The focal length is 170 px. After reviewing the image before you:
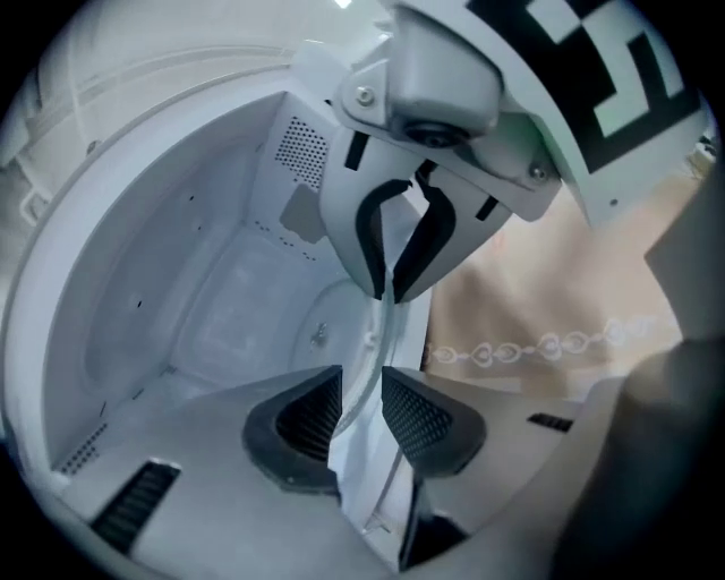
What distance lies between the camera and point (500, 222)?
0.282 feet

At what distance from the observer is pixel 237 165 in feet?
0.411

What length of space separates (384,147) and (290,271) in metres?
0.301

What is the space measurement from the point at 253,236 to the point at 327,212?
0.262 metres

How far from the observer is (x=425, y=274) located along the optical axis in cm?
11.8

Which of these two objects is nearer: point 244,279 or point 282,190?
point 282,190

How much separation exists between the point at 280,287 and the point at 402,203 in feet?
0.868

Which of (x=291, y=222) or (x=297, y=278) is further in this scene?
(x=297, y=278)

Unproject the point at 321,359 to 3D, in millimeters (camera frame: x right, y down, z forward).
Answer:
(-50, 89, 199)

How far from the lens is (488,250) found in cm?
14.7

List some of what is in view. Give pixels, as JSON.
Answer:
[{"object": "clear glass turntable plate", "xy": [374, 357]}]

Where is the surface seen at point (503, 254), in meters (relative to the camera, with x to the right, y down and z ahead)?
(0.134, -0.031, 0.134)

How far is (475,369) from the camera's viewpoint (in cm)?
11.0

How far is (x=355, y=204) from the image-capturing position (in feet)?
0.306

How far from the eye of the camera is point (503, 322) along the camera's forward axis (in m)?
0.111

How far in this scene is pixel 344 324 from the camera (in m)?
0.201

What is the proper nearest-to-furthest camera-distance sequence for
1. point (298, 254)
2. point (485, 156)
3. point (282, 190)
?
point (485, 156) → point (282, 190) → point (298, 254)

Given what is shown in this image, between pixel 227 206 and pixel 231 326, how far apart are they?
0.634 feet
